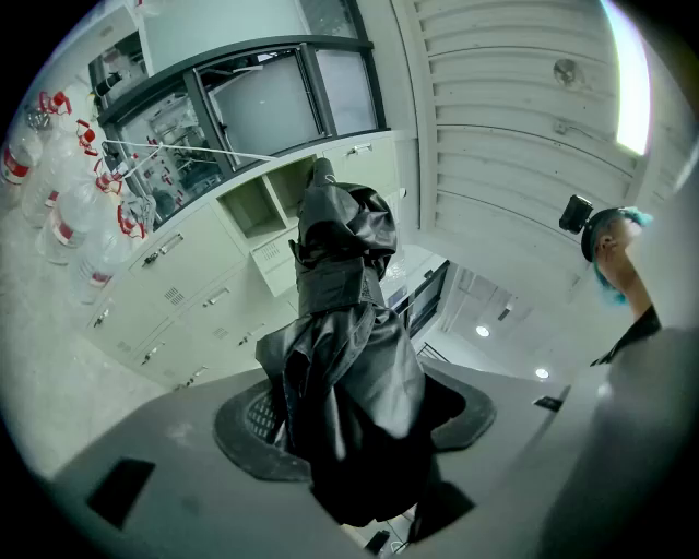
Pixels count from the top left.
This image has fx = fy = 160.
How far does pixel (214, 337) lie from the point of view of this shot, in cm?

The depth is 64.3 cm.

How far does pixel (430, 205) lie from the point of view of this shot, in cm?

The depth is 179.9 cm.

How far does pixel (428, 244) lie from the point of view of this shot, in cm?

The depth is 213.5 cm.

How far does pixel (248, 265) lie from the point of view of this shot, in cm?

The depth is 62.1 cm.

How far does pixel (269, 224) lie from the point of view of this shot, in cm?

The depth is 81.7 cm.

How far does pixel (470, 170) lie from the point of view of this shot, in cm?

The depth is 126.6 cm.

